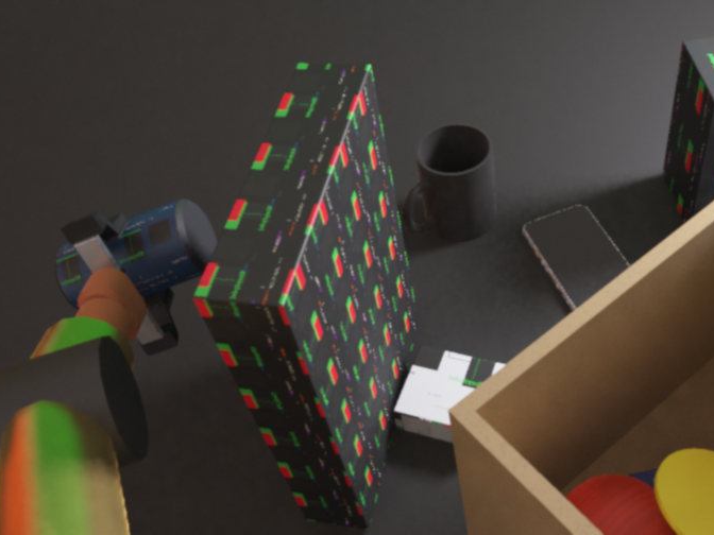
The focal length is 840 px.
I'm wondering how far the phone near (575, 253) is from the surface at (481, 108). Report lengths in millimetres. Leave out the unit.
258
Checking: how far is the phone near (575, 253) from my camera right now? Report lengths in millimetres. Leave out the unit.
824
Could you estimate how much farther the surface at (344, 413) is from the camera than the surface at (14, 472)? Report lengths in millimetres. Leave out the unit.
132
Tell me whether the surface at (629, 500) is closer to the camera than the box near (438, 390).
yes
